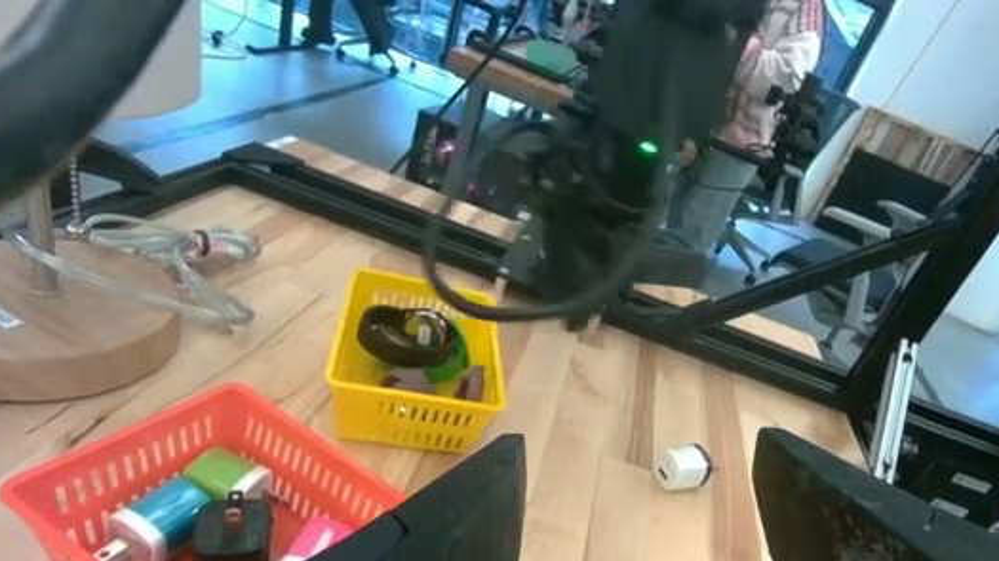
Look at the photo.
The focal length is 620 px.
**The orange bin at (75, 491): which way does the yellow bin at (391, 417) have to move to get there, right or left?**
left

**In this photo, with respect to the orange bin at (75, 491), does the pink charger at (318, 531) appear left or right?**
right

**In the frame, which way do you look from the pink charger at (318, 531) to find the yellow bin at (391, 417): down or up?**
up

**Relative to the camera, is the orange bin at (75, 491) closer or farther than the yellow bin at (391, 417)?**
closer

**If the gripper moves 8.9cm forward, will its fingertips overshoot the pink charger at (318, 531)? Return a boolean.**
False

